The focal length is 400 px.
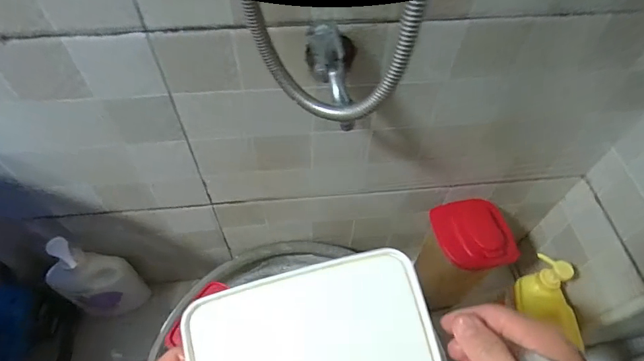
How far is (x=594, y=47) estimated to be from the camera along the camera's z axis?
45.1 cm

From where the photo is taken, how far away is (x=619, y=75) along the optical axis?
490 millimetres

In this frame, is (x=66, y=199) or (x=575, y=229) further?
(x=575, y=229)

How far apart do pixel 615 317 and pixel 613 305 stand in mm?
20

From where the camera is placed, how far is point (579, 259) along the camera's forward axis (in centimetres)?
68.6

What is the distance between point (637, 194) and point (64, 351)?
96.1 centimetres

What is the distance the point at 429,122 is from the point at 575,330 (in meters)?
0.364

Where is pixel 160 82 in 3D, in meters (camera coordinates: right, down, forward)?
(-0.165, -0.101, 0.411)

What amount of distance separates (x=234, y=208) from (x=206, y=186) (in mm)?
88

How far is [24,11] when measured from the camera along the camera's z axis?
1.103ft

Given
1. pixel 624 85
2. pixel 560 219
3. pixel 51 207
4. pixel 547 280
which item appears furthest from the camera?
pixel 560 219

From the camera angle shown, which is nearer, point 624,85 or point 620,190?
point 624,85

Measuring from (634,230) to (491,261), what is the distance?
0.204 meters

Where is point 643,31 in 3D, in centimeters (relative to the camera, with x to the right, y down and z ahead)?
(35.2, -16.3, 44.0)

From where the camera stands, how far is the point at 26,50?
37.3cm

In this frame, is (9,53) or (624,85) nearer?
(9,53)

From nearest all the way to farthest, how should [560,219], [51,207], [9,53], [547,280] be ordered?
[9,53] < [51,207] < [547,280] < [560,219]

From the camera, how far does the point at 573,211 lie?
69.0 centimetres

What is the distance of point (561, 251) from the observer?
0.726m

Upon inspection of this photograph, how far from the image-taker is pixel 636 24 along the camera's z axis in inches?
16.95

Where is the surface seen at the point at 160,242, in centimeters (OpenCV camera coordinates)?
(-28.1, 10.7, 69.7)

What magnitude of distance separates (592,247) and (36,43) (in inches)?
31.09

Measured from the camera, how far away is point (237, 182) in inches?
22.58
